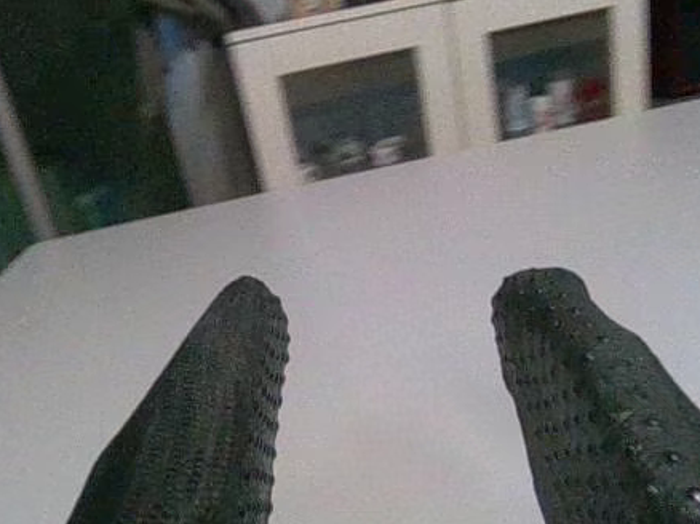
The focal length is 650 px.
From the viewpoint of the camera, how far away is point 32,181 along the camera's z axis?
1.183 m

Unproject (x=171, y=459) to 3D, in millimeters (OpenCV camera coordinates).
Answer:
(-17, 19, 63)

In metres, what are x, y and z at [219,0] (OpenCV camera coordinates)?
(-0.222, -0.445, 1.095)

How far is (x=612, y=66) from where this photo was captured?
1.016m

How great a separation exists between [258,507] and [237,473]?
11mm

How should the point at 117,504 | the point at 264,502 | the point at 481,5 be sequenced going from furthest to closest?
the point at 481,5, the point at 264,502, the point at 117,504

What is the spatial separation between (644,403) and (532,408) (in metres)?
0.026

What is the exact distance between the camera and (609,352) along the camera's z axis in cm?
7.1

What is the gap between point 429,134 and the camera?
3.230 feet

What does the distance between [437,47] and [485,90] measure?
101 mm

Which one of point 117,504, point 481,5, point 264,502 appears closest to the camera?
point 117,504

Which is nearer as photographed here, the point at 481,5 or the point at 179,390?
the point at 179,390

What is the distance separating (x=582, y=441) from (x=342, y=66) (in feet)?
3.013

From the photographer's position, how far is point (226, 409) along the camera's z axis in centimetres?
7.0

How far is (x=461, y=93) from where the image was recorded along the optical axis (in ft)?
3.192

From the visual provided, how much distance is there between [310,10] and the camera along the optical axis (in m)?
1.077

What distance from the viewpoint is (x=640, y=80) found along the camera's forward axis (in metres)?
1.029

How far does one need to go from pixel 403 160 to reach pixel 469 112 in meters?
0.124

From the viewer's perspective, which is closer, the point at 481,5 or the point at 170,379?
the point at 170,379

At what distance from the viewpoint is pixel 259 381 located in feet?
0.270

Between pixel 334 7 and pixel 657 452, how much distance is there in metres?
1.122

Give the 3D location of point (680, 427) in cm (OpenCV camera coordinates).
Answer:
(3.2, 1.6, 6.3)
